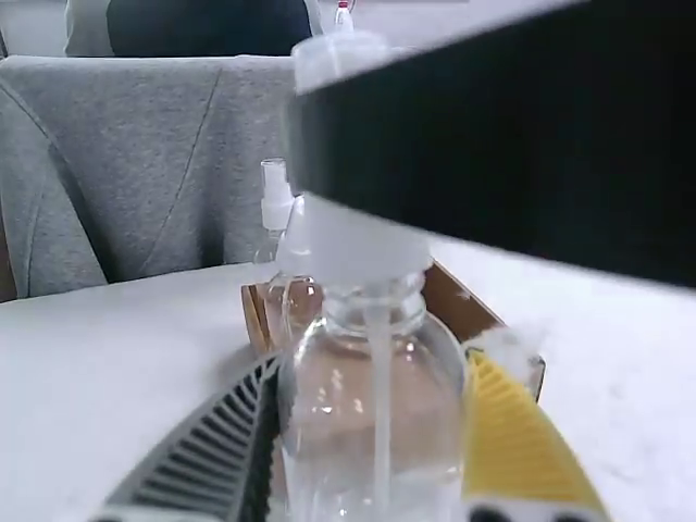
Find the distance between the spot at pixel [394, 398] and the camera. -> Depth: 119 mm.
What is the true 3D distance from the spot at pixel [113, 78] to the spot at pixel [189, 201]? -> The distance is about 123 mm.
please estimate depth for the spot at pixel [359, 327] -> The camera is 118 mm from the spot at pixel [359, 327].
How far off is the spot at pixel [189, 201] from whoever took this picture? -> Its depth is about 476 mm.
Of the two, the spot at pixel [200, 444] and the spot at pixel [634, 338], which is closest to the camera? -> The spot at pixel [200, 444], by the look of it.
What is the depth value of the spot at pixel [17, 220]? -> That's 431 mm.
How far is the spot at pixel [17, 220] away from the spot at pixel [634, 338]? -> About 501 mm, straight-line.
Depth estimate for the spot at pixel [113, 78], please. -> Approximately 408 mm.
